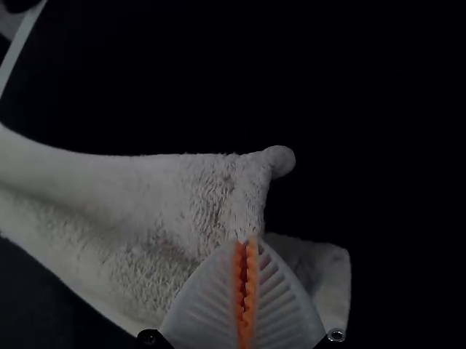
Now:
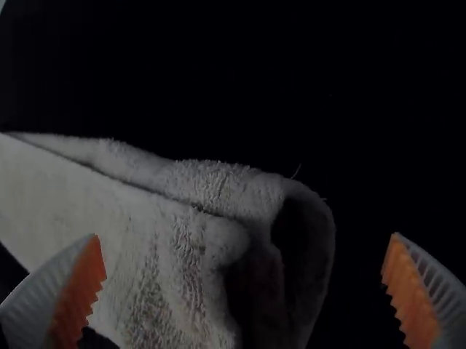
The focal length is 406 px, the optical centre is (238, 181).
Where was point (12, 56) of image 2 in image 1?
[40, 107]
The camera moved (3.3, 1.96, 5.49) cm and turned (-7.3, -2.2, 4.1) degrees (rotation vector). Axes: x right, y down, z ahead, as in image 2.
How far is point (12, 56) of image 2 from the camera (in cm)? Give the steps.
In image 1: (40, 107)
Lens distortion: too large to triangulate
Depth ≈ 41.8 cm
